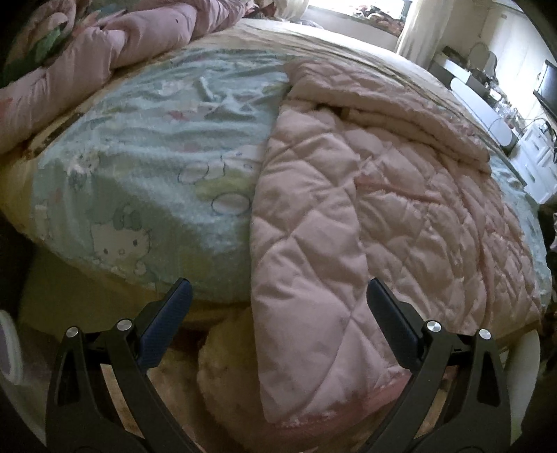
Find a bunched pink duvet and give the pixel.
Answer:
(104, 59)

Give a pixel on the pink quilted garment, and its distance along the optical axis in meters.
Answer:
[365,216], 0.171 meters

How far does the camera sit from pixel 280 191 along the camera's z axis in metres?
0.165

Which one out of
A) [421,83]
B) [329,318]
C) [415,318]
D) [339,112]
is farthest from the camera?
[421,83]

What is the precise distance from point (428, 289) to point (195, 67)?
2.164 ft

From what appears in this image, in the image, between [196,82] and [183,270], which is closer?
[183,270]

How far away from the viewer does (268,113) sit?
307mm

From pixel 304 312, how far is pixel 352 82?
375 mm

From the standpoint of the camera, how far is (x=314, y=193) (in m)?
0.164

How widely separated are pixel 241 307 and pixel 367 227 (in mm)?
127

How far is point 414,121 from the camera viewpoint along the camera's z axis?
272mm

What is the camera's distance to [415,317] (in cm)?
7.0

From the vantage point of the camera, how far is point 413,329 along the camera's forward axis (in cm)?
6.3

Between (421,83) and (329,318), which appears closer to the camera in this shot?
(329,318)

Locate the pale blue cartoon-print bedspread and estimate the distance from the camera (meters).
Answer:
(167, 167), 0.212 meters

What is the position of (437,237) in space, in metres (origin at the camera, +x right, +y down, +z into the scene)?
(0.158, 0.015, 0.169)

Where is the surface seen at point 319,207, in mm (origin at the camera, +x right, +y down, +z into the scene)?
(31, -11, 156)

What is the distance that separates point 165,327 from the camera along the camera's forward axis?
0.075 m

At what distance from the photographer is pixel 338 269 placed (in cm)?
13.2

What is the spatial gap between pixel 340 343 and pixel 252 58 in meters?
0.676
